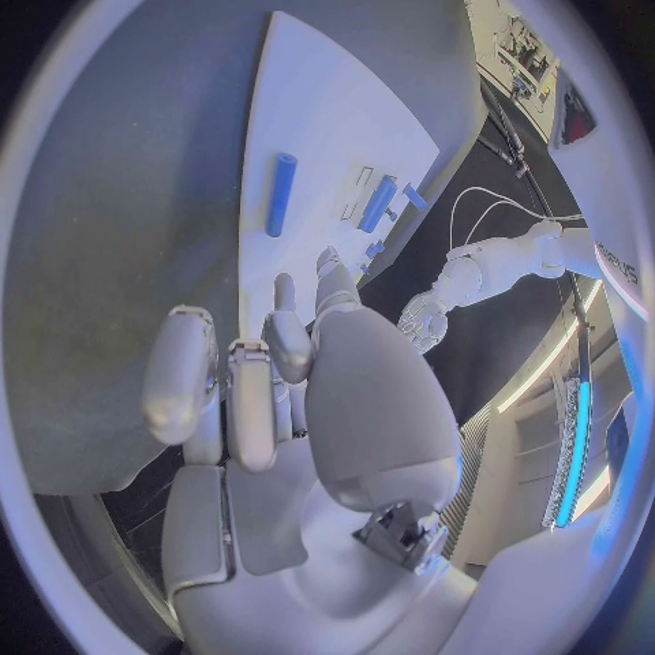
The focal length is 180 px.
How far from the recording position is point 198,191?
0.08 meters

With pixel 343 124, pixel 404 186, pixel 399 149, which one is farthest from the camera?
pixel 404 186

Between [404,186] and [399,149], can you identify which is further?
[404,186]

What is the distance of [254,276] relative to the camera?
6.60 inches

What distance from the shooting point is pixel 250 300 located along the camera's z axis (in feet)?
0.63

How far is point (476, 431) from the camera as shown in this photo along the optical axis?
1.33m

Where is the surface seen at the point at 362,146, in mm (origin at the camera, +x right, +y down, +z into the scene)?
(39, -134, 137)

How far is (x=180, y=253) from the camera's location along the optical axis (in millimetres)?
96

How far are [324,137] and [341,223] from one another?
11.3 centimetres

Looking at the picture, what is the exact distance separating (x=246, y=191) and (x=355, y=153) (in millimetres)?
106

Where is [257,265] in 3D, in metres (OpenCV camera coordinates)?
(-0.058, -0.045, 0.159)

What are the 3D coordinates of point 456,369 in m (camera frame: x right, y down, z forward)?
(0.782, 0.195, 0.878)

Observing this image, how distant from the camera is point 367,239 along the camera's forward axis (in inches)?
12.50

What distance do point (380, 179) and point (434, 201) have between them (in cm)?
61.3

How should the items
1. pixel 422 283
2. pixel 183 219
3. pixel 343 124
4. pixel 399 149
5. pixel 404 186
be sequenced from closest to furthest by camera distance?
pixel 183 219, pixel 343 124, pixel 399 149, pixel 404 186, pixel 422 283

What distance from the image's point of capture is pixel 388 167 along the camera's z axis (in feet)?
0.61

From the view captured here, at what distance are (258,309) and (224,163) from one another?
0.496 ft

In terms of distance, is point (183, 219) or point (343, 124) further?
point (343, 124)

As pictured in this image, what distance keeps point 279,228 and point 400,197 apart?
264mm

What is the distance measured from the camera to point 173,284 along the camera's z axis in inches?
4.19

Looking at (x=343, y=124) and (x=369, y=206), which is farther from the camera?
(x=369, y=206)

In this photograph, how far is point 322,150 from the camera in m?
0.12
